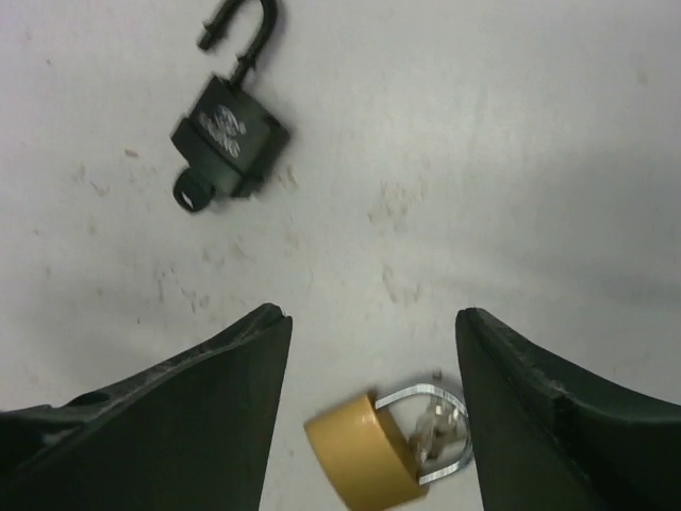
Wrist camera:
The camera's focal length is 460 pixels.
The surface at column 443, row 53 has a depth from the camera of 226 millimeters.
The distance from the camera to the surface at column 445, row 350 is 250 millimeters.
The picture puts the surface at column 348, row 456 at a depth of 269 millimeters.
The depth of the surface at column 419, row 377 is 259 millimeters.
